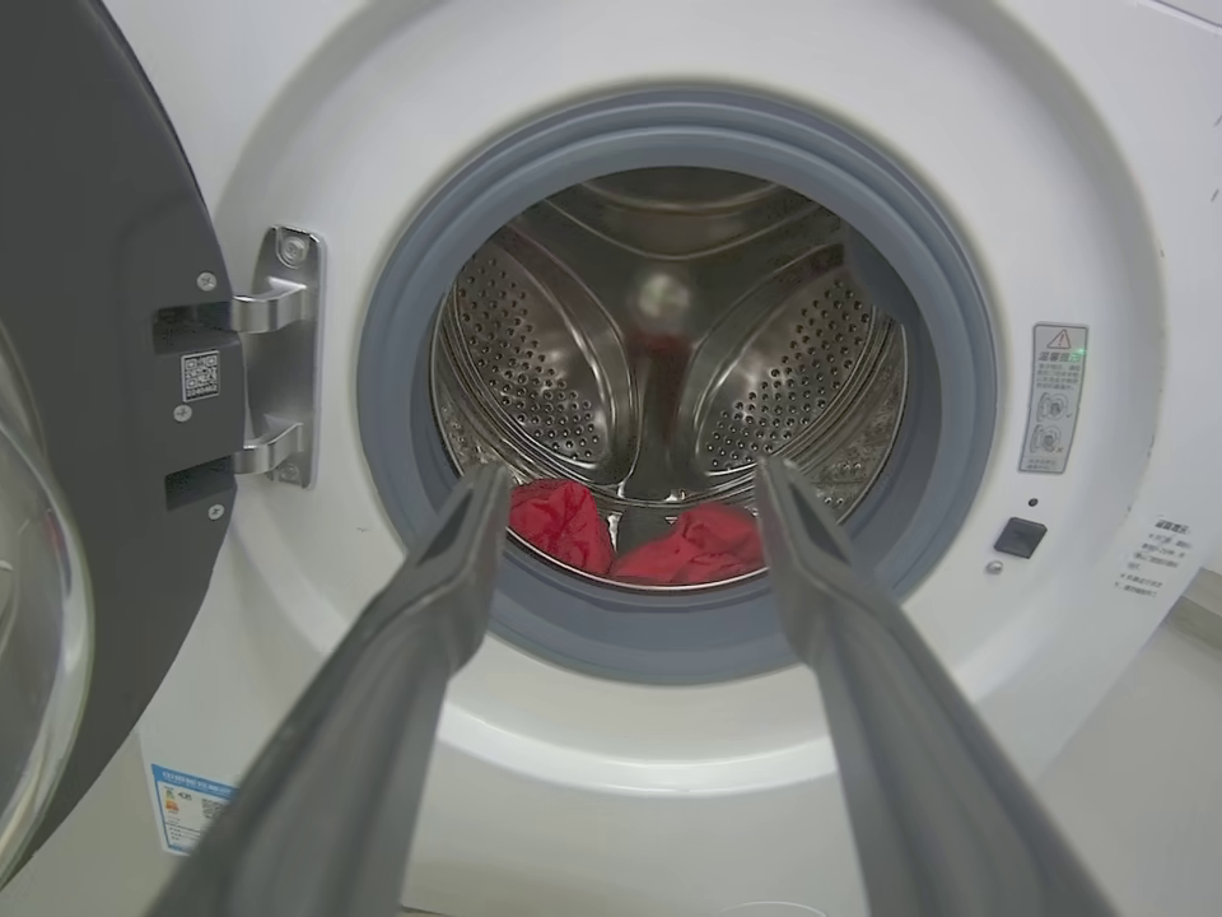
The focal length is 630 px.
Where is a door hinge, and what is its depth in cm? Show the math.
Pixel: (271, 316)
Opposite edges: (260, 473), (272, 228)
Size in the image = √((272 - 260)² + (473 - 228)²) = 245 px
Real size ≈ 12.2 cm
Distance = focal length × real size / size in the image = 630 × 12.2 / 245 = 31.4 cm
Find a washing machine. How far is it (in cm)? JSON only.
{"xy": [294, 256], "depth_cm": 30.4}
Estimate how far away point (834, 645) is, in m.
0.07
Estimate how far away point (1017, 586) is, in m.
0.37
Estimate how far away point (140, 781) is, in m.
0.51
